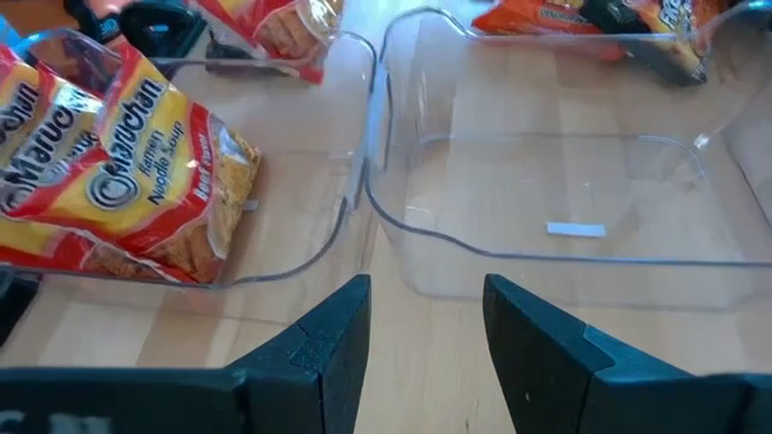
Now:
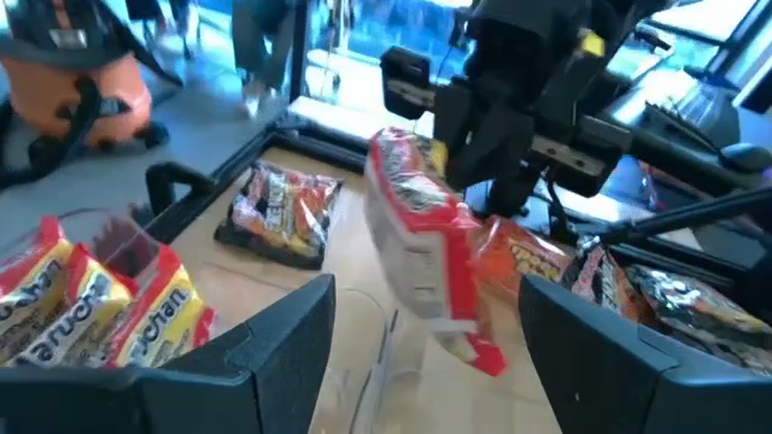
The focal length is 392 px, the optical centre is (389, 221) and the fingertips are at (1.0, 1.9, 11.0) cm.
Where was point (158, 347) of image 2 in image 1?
[148, 136]
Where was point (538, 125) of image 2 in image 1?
out of view
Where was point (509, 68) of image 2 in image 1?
out of view
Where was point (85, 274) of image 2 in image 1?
[54, 86]
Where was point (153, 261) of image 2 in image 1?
[118, 69]
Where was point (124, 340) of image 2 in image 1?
[104, 126]
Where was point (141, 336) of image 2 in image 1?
[122, 123]
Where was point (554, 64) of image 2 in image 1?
out of view
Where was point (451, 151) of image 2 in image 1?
out of view
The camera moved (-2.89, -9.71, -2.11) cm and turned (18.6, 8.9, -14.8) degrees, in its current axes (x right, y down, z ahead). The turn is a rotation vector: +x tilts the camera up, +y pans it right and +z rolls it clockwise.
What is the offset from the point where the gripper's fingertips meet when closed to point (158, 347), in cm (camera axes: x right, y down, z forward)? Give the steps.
In image 1: (148, 136)
Lens distortion: small
With the camera's turn undone = (148, 136) rotated by (-18.6, -8.9, 14.8) degrees = (85, 191)
Disparity in y = 191 − 347 = -156 px
Pixels from centre = 191 − 221 = -30 px
Depth = (focal length × move down − pixels from centre × move ahead) ÷ disparity = (392 × (-9.71) − (-30) × (-2.11)) ÷ (-156) = (-3806.32 − 63.3) ÷ (-156) = -3869.62 ÷ (-156) = 24.8 cm
Right of the camera ≈ -14.8 cm
Down from the camera ≈ 8.1 cm
From the fingertips = (right, down, depth) − fingertips = (-14.8, 8.1, 24.8) − (1.0, 1.9, 11.0) = (-15.8, 6.2, 13.8) cm
Between the fingers? no
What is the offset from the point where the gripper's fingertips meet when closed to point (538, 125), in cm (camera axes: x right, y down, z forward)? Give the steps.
In image 1: out of view, so can't triangulate
Estimated depth ≈ 27.3 cm
Right of the camera = (x − centre x) × depth ÷ focal length = (538 − 389) × 27.3 ÷ 392 = 10.4 cm
Down from the camera = (y − centre y) × depth ÷ focal length = (125 − 221) × 27.3 ÷ 392 = -6.7 cm
From the fingertips = (right, down, depth) − fingertips = (10.4, -6.7, 27.3) − (1.0, 1.9, 11.0) = (9.4, -8.6, 16.3) cm
Between the fingers? no
